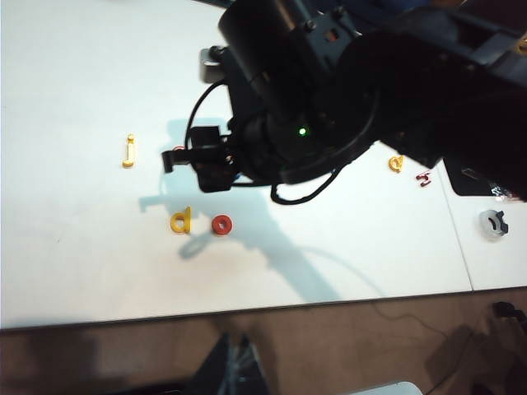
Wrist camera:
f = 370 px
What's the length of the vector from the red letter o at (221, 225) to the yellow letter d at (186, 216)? around 4.5cm
